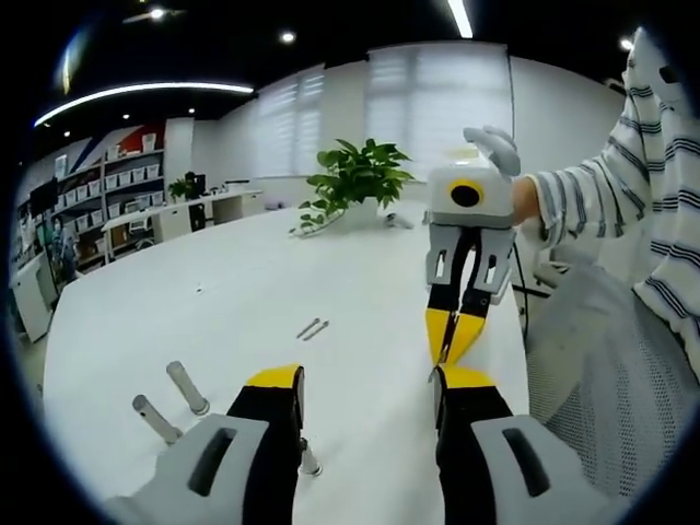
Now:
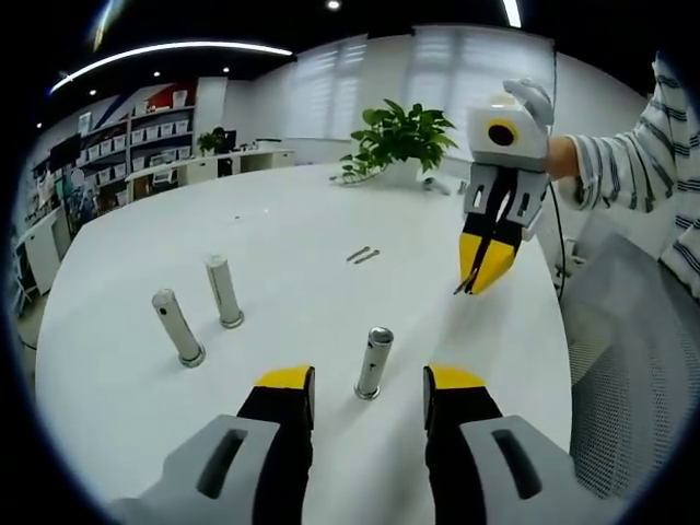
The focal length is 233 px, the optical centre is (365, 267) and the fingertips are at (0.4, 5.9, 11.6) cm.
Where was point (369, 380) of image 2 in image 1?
[309, 461]
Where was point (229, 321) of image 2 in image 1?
[197, 409]
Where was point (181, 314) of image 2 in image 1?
[156, 413]
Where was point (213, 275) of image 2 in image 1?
[174, 378]
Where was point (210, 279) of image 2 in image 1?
[172, 378]
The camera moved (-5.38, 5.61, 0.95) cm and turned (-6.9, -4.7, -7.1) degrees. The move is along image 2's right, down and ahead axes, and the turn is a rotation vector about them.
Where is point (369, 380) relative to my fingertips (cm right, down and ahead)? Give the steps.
Match in image 1: (309, 461)
Lens distortion: too large to triangulate
Depth ≈ 13.6 cm
Right of the camera ≈ 0.2 cm
Down from the camera ≈ 7.3 cm
Offset = (right, down, depth) − fingertips = (0.2, 7.3, 13.6) − (0.4, 5.9, 11.6) = (-0.2, 1.4, 2.0) cm
Is that point where the fingertips would close? no
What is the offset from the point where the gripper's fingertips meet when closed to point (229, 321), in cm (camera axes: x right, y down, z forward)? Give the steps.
Match in image 1: (197, 409)
Lens distortion: too large to triangulate
Depth ≈ 18.0 cm
Right of the camera ≈ -12.4 cm
Down from the camera ≈ 4.9 cm
Offset = (right, down, depth) − fingertips = (-12.4, 4.9, 18.0) − (0.4, 5.9, 11.6) = (-12.8, -1.0, 6.4) cm
Is that point where the fingertips would close? no
